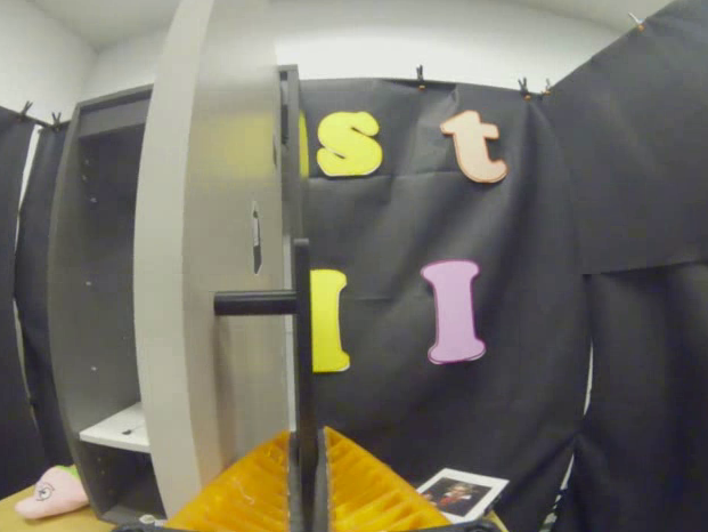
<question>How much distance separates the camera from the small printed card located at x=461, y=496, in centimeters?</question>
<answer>Estimated at 50.7 cm.</answer>
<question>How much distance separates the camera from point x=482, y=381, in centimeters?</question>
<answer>Estimated at 79.7 cm.</answer>
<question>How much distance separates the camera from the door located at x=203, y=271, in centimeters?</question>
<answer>Estimated at 10.7 cm.</answer>
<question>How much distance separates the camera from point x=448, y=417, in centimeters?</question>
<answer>Estimated at 78.5 cm.</answer>
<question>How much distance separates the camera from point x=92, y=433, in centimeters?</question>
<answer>Estimated at 34.5 cm.</answer>
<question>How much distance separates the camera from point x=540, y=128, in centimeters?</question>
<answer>Estimated at 90.0 cm.</answer>
